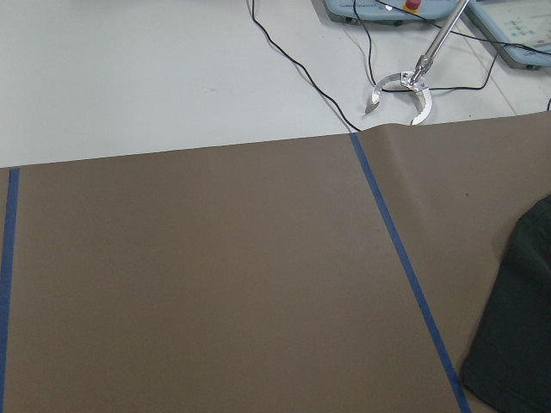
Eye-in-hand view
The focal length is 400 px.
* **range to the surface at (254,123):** 0.653 m
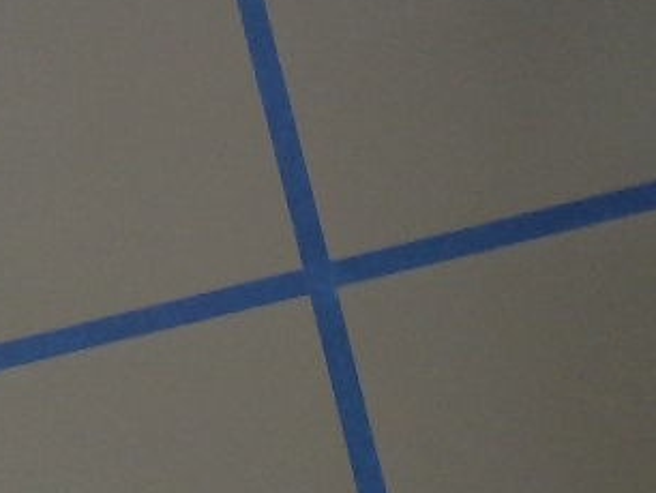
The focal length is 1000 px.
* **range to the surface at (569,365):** 0.359 m
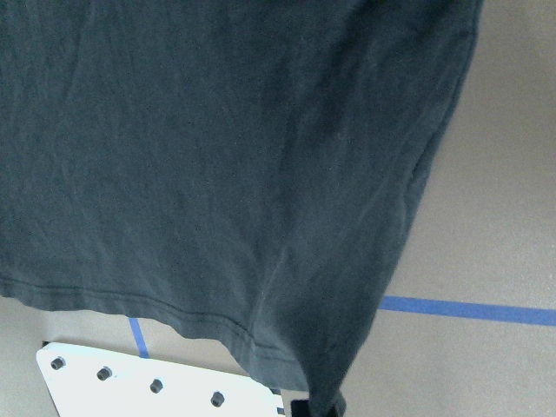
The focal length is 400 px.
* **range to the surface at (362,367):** 0.271 m
